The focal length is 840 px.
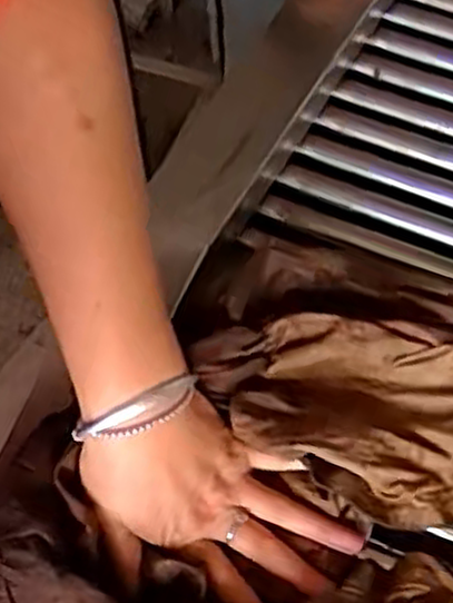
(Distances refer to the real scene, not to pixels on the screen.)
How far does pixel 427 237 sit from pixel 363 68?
173mm

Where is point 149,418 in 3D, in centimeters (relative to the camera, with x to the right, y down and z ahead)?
(-4.0, 6.2, 43.8)

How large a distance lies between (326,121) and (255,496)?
0.994 ft

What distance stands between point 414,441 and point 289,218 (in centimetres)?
18.6

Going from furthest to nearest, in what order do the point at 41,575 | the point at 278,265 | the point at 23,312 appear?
the point at 23,312, the point at 278,265, the point at 41,575

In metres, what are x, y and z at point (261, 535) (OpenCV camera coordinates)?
(0.019, 0.133, 0.467)

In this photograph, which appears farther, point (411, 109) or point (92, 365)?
point (411, 109)

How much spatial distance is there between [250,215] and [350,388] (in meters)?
0.151

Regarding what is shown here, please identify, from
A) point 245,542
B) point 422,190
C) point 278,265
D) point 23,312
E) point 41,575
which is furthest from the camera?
point 23,312

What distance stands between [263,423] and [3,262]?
1.496 m

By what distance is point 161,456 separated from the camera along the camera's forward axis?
1.505 ft

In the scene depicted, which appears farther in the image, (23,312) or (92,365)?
(23,312)

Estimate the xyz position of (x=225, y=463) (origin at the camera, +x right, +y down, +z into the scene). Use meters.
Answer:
(-0.001, 0.093, 0.476)

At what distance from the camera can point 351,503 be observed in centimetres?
47.0

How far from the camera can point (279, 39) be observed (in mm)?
1227

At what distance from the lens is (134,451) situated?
456 mm

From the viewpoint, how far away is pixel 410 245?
0.569 metres

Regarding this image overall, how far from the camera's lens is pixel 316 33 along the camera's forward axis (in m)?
1.100

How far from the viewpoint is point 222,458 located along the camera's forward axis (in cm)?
47.4

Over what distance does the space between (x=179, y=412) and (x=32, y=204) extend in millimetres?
129

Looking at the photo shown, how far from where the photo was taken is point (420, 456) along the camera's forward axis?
474 millimetres

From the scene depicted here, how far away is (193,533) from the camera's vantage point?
1.543ft

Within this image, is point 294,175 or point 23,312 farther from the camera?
point 23,312
